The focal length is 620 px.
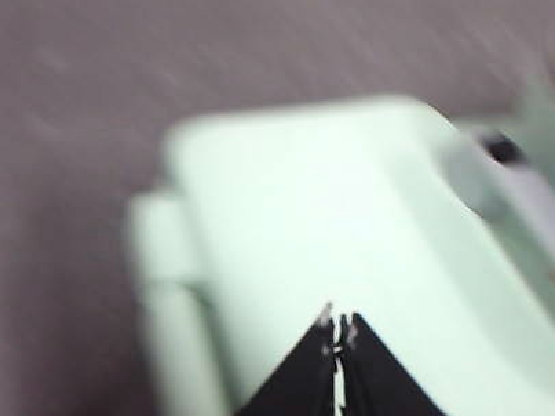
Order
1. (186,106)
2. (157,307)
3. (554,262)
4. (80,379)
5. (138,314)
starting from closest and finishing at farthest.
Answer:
1. (554,262)
2. (157,307)
3. (80,379)
4. (138,314)
5. (186,106)

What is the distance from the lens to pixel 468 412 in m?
0.24

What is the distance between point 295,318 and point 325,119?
0.13 m

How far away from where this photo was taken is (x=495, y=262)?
0.29 meters

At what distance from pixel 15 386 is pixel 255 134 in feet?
0.55

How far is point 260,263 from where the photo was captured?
274mm

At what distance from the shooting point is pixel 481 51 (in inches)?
22.60

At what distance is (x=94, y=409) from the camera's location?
0.32 m

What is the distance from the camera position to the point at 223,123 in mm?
331

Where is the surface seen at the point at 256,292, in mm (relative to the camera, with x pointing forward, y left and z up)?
(265, 8, -35)

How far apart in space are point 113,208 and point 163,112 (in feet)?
0.32

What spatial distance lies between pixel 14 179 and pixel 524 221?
30.2 cm

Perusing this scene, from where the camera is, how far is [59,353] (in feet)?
1.09

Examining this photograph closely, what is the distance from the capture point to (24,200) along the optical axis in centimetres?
39.4

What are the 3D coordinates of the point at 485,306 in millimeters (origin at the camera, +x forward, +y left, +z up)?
(272, -92, -44)

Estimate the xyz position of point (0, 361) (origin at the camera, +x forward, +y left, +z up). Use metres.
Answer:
(0.327, 0.135, -0.075)

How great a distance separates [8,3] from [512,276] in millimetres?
446

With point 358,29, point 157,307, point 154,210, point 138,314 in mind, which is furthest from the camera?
point 358,29

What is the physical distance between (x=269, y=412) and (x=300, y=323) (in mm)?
172

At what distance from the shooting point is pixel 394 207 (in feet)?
1.00

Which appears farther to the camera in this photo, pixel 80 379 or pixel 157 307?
pixel 80 379

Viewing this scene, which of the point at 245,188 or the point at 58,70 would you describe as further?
the point at 58,70

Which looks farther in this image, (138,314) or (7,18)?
(7,18)
